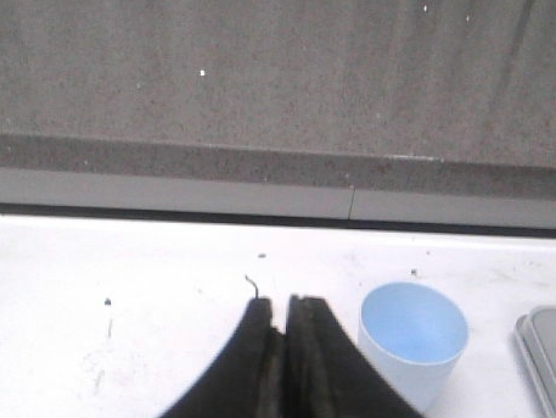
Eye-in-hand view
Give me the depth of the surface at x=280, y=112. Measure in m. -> 0.61m
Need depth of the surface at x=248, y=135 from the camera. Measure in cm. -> 57cm
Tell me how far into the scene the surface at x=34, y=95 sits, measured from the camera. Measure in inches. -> 24in
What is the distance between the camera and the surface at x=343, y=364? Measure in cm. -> 9cm
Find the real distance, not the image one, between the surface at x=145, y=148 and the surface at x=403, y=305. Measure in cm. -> 27cm
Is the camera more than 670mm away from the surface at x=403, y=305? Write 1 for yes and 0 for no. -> 0
